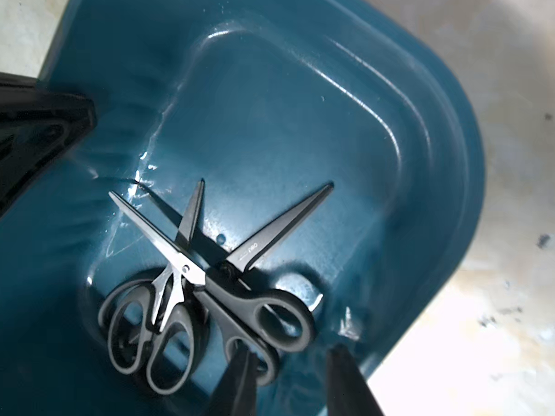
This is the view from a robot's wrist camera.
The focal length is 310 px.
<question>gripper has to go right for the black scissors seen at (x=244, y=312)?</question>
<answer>No</answer>
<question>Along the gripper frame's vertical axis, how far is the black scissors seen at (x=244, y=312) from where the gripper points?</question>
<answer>0.032m down.</answer>
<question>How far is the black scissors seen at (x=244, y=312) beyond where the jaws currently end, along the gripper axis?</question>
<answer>Roughly 0.049m.</answer>
